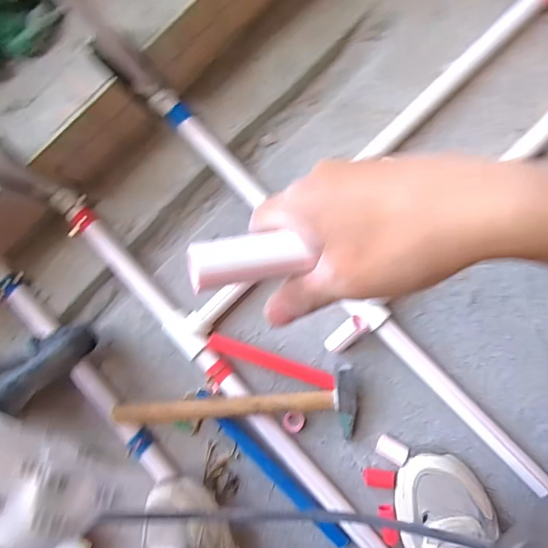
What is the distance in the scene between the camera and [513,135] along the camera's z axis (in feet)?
1.75

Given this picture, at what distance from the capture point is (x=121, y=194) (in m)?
0.59

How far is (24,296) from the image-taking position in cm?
57.8

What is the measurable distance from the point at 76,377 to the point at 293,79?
1.720 feet

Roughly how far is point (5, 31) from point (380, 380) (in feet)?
2.05

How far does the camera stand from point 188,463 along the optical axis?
0.54 metres

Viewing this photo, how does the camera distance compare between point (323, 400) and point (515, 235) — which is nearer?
point (515, 235)

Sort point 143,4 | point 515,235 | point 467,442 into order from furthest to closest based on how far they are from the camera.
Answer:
point 467,442 → point 143,4 → point 515,235

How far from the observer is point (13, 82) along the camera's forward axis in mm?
473

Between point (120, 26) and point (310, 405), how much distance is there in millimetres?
505

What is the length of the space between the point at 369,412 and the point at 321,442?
78mm

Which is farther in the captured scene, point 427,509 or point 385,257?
point 427,509

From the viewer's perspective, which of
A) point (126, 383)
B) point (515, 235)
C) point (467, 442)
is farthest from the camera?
point (126, 383)

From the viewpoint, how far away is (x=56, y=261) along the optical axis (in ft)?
1.92

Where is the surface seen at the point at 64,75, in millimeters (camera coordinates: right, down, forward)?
(-252, -239, 478)

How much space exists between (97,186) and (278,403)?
1.320 feet

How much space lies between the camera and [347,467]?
0.53 meters

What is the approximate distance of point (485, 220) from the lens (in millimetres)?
165

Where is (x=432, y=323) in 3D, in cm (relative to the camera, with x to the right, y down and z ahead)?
(20.9, 6.5, 52.6)

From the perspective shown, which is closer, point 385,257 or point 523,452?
point 385,257

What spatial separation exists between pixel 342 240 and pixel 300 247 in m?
0.03

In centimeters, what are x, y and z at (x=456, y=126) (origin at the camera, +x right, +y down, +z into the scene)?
(24.9, -20.1, 54.3)

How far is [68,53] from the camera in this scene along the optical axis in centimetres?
46.8
